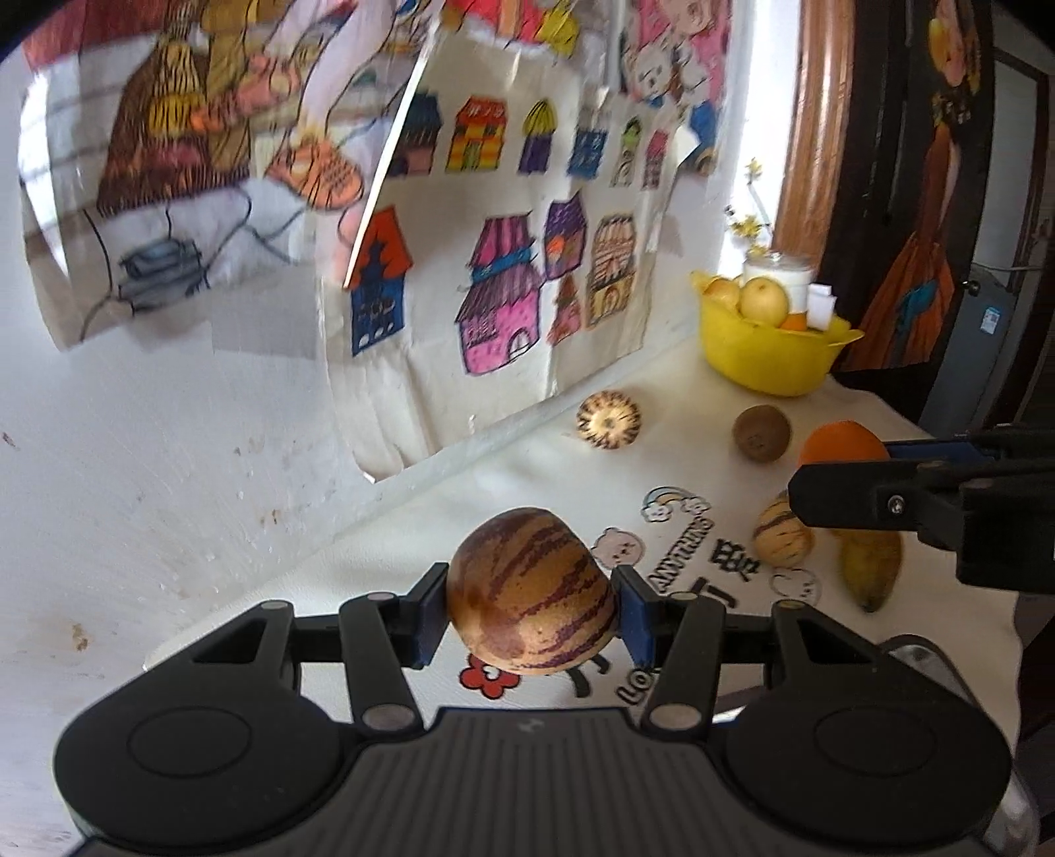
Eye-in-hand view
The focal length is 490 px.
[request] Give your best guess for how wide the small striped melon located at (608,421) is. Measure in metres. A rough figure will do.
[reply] 0.05 metres
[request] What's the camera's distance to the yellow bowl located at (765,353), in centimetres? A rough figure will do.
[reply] 47 centimetres
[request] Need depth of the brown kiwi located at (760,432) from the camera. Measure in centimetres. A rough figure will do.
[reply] 40 centimetres
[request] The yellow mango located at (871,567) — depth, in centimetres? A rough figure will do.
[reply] 27 centimetres
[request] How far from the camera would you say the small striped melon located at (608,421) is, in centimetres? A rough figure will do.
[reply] 39 centimetres
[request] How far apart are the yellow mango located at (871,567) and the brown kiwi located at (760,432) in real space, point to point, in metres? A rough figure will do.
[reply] 0.16 metres
